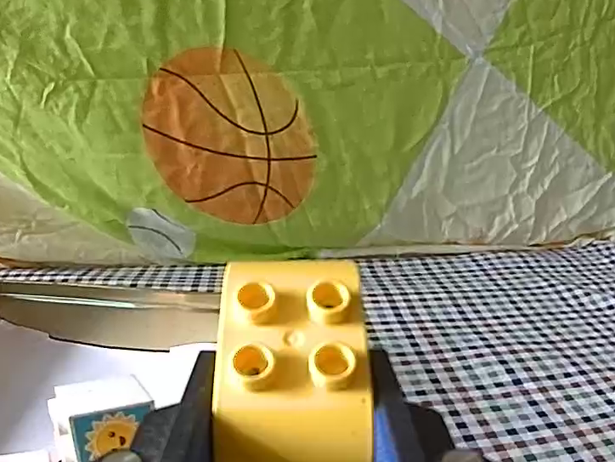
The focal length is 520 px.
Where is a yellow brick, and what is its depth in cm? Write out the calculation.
Location: (294, 402)
Opposite edges: (215, 384), (372, 384)
Size in the image = 372 - 215 = 157 px
Real size: about 3.1 cm
Distance = focal length * real size / size in the image = 520 * 3.1 / 157 = 10.3 cm
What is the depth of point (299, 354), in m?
0.10
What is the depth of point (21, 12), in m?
0.38
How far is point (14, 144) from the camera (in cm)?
41.8
